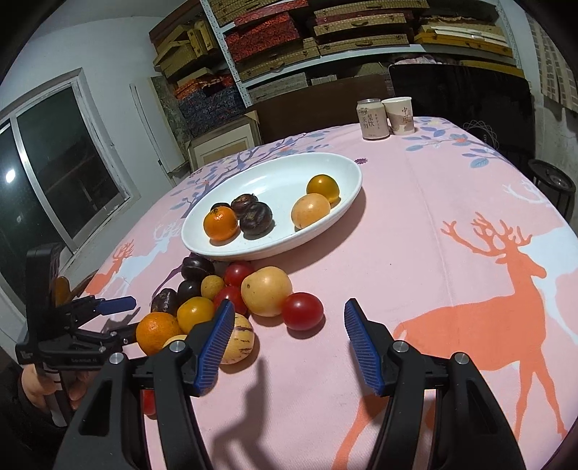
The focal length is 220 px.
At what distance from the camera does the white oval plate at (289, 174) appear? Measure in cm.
approximately 37.0 centimeters
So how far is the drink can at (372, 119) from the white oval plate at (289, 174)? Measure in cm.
approximately 23.1 centimeters
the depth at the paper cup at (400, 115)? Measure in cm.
approximately 37.6 centimeters
